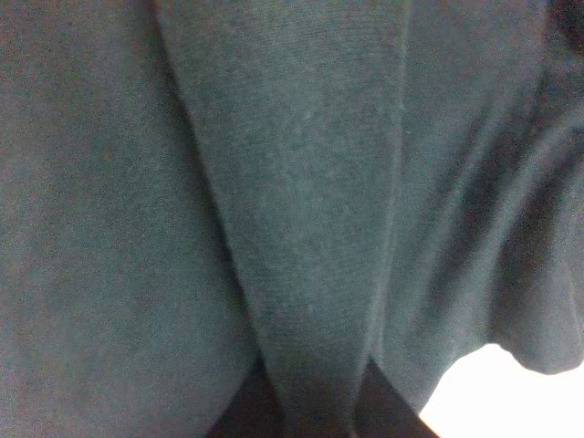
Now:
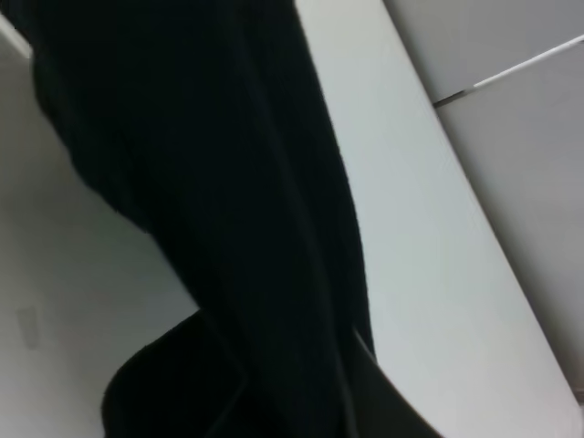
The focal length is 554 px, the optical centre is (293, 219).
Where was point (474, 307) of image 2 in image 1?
out of view
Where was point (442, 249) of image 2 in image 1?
out of view
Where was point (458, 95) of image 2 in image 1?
out of view
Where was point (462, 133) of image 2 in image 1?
out of view
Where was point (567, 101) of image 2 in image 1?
out of view
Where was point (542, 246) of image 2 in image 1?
out of view
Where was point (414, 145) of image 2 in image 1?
out of view
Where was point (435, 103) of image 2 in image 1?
out of view
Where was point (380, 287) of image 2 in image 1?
out of view
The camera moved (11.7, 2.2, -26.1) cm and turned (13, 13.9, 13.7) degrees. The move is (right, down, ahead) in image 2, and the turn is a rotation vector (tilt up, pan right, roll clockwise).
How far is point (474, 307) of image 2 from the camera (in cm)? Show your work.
In image 1: out of view, so can't triangulate
Depth by eye: about 63.1 cm
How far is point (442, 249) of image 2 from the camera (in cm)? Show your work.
In image 1: out of view, so can't triangulate
Depth by eye: about 61.8 cm
